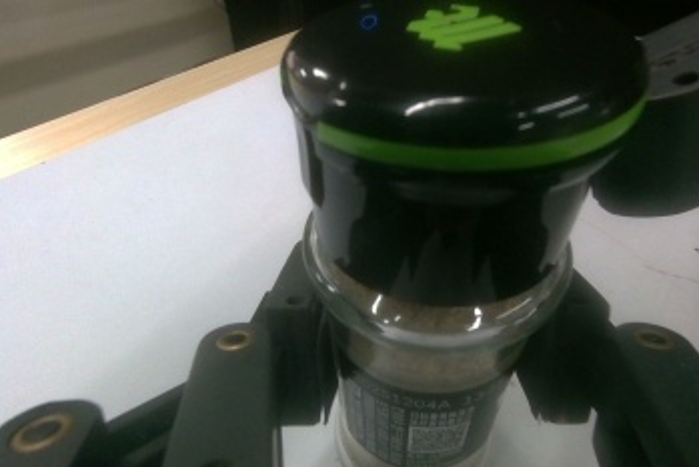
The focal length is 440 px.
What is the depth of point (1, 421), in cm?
12.6
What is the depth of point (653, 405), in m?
0.050
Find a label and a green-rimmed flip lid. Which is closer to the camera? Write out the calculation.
Label: at (421, 429), depth ≈ 7.1 cm
Green-rimmed flip lid: at (495, 85), depth ≈ 4.1 cm
Compare the depths: 4.1 < 7.1
Closer to the camera: green-rimmed flip lid
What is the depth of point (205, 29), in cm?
148.2
